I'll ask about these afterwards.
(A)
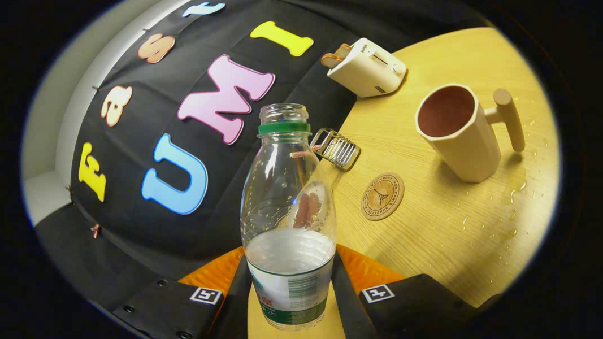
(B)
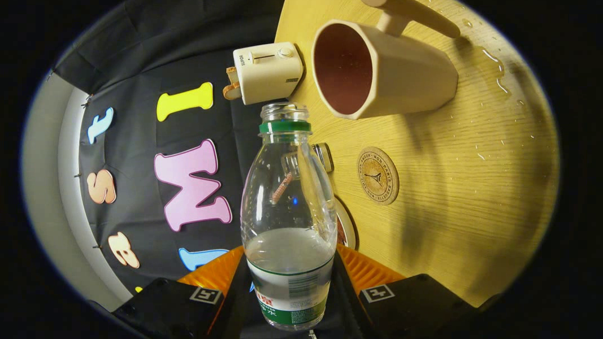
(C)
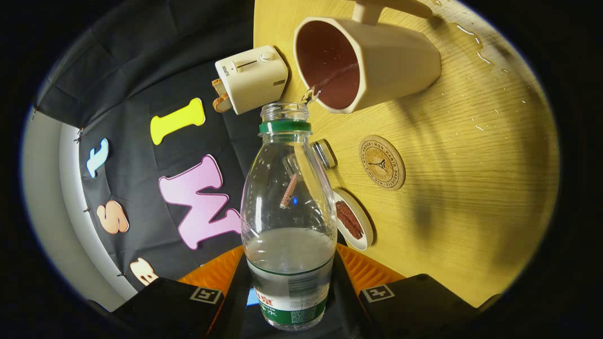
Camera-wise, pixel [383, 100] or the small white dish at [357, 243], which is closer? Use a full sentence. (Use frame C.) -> Comparing how far pixel [383, 100] and the small white dish at [357, 243] are from the camera, the nearer is pixel [383, 100].
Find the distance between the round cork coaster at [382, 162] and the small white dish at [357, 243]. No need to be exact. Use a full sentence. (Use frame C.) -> The direct distance between the round cork coaster at [382, 162] and the small white dish at [357, 243] works out to 297 millimetres.
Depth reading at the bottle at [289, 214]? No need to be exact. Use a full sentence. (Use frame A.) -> From where the picture was taken, the bottle at [289, 214] is about 94 millimetres away.
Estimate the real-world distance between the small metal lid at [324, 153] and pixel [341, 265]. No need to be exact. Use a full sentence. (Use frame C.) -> The 3D distance between the small metal lid at [324, 153] and pixel [341, 265] comes to 356 millimetres.
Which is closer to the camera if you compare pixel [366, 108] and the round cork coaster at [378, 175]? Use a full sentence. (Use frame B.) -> Measured from the camera, the closer of pixel [366, 108] and the round cork coaster at [378, 175] is pixel [366, 108].
